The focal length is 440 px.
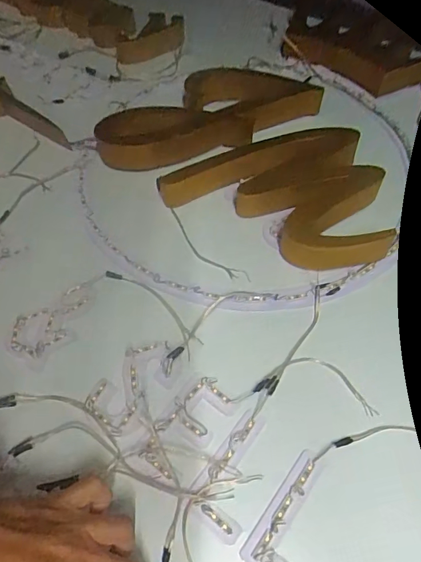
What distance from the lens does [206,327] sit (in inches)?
19.39

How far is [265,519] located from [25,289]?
35.8cm

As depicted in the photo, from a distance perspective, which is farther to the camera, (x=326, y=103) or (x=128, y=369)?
(x=326, y=103)

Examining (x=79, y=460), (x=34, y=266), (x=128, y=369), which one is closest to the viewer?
(x=79, y=460)

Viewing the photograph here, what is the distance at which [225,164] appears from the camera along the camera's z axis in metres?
0.595

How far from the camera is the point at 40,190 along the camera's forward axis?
0.624 meters

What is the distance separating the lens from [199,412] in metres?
0.440

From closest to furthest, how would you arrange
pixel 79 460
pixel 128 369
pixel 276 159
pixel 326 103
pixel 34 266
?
1. pixel 79 460
2. pixel 128 369
3. pixel 34 266
4. pixel 276 159
5. pixel 326 103

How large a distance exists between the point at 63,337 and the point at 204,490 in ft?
0.727

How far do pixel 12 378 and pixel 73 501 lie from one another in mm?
179

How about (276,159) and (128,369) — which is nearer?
(128,369)

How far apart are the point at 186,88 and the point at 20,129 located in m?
0.280

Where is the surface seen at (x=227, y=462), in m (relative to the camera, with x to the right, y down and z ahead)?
(0.016, 0.169, 0.411)

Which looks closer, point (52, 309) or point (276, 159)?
point (52, 309)

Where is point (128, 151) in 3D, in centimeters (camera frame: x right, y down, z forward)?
(-11.8, -18.7, 63.7)

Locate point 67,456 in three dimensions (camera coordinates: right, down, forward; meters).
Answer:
(-0.134, 0.166, 0.413)

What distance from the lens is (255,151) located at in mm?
604

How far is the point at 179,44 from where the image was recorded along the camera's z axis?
34.34 inches

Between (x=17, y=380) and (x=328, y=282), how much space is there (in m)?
0.365

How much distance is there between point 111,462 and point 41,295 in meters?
0.212

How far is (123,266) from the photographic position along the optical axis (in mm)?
543

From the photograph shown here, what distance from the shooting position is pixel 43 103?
75.3cm

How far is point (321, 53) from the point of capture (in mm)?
795
